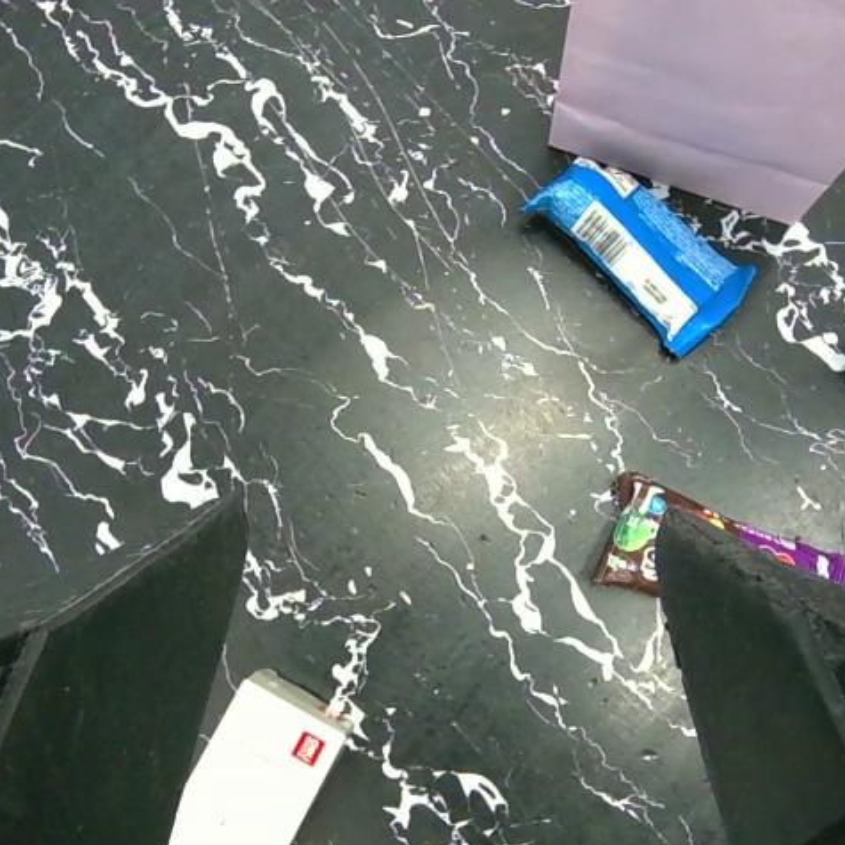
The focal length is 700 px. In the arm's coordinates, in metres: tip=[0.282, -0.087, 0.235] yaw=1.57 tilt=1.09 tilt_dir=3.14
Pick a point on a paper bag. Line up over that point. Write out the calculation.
Paper bag: at (735, 102)
Spot straight below the gripper: (453, 562)
Gap right in the image ~ 0.132 m
Gap up in the image ~ 0.208 m
Image right, in the arm's axes = (cos(yaw), sin(yaw)) = (cos(1.57), sin(1.57)) = (0.001, 1.000)
Image up, in the arm's axes = (-sin(yaw), cos(yaw)) = (-1.000, 0.001)
Move = gap right * image right + gap up * image up = 0.132 * (0.001, 1.000) + 0.208 * (-1.000, 0.001) = (-0.208, 0.132) m
Target = tip + move = (0.282, -0.087) + (-0.208, 0.132) = (0.074, 0.045) m
Length of the move = sqrt((-0.208)**2 + 0.132**2) = 0.246 m
Lined up before moving (within 0.02 m)? 0.246 >= 0.02, so no
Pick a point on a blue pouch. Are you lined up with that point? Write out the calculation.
Blue pouch: at (671, 274)
Spot straight below the gripper: (453, 562)
Gap right in the image ~ 0.116 m
Gap up in the image ~ 0.151 m
Image right, in the arm's axes = (cos(yaw), sin(yaw)) = (cos(1.57), sin(1.57)) = (0.001, 1.000)
Image up, in the arm's axes = (-sin(yaw), cos(yaw)) = (-1.000, 0.001)
Move = gap right * image right + gap up * image up = 0.116 * (0.001, 1.000) + 0.151 * (-1.000, 0.001) = (-0.151, 0.116) m
Target = tip + move = (0.282, -0.087) + (-0.151, 0.116) = (0.131, 0.029) m
Length of the move = sqrt((-0.151)**2 + 0.116**2) = 0.190 m
Lined up (within 0.02 m)? 0.190 >= 0.02, so no
